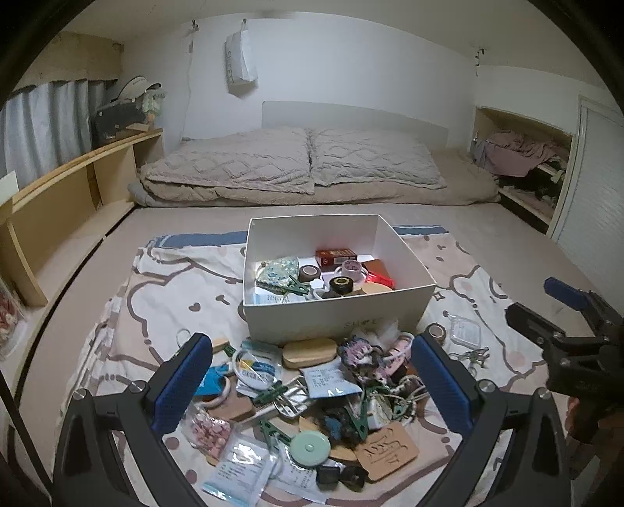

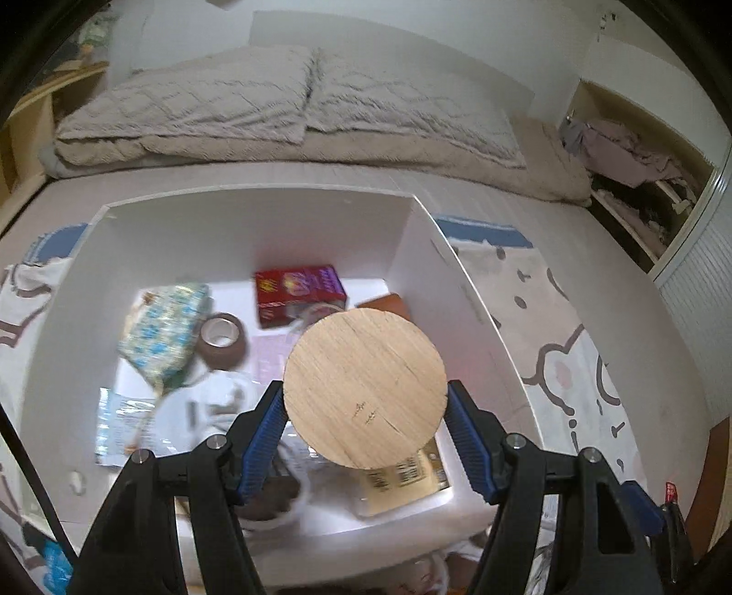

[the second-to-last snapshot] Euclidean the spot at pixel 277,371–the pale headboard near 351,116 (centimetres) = 126
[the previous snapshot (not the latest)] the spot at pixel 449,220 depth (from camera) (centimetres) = 87
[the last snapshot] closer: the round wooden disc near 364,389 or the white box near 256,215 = round wooden disc
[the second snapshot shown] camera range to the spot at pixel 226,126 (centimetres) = 45
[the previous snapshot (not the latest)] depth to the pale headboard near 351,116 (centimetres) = 110
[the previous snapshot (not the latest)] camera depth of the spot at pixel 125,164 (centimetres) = 73
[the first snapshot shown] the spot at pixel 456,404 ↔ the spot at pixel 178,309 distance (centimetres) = 48
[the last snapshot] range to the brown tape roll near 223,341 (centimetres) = 21
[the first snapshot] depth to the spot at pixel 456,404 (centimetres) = 6
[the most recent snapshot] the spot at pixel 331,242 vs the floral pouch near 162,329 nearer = floral pouch near 162,329
